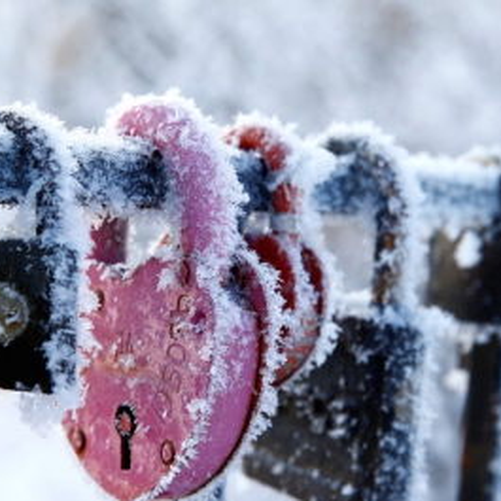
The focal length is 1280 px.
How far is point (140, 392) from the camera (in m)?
0.278
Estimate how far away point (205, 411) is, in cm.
26.1
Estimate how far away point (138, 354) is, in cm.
27.8
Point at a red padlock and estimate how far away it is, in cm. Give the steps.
Location: (176, 328)
Opposite edges: (161, 494), (195, 108)
Span in the image = sqrt((195 - 161)**2 + (494 - 108)**2) = 387 px
Physical span ~ 8.2 cm
Distance = focal length * physical span / span in the image = 1280 * 8.2 / 387 = 27.1 cm
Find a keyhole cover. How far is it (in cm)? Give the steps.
Location: (125, 431)
Opposite edges: (125, 403), (125, 469)
Span in the image = 469 - 403 = 66 px
Physical span ~ 1.5 cm
Distance = focal length * physical span / span in the image = 1280 * 1.5 / 66 = 29.1 cm
